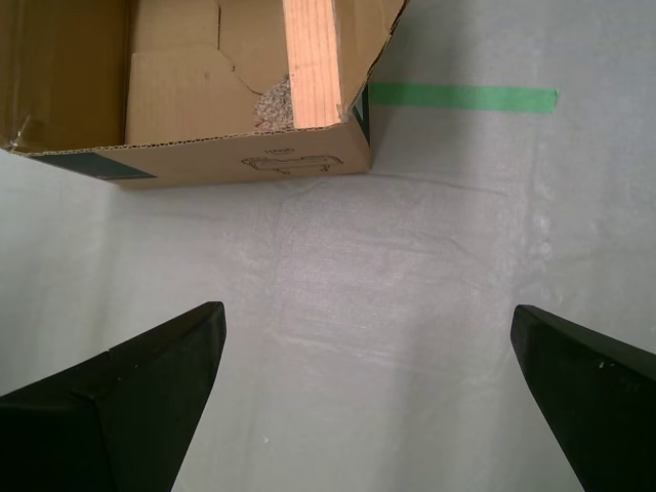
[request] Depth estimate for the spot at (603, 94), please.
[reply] The spot at (603, 94) sits about 283 millimetres away.
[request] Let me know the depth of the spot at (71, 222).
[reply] I'd say 375 millimetres.
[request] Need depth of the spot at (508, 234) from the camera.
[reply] Looks like 288 millimetres.
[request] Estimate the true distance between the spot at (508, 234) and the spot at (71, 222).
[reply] They're about 387 millimetres apart.
